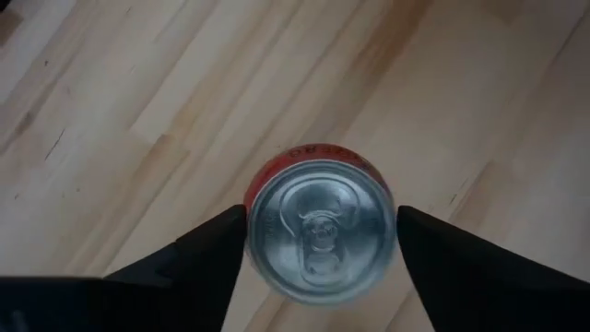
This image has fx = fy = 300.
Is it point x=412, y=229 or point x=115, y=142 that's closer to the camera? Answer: point x=412, y=229
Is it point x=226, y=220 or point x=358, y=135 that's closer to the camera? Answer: point x=226, y=220
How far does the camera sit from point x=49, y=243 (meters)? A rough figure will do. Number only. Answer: 0.22
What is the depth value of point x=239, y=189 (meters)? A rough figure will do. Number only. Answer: 0.23
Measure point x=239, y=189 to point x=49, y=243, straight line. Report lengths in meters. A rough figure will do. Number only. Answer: 0.15
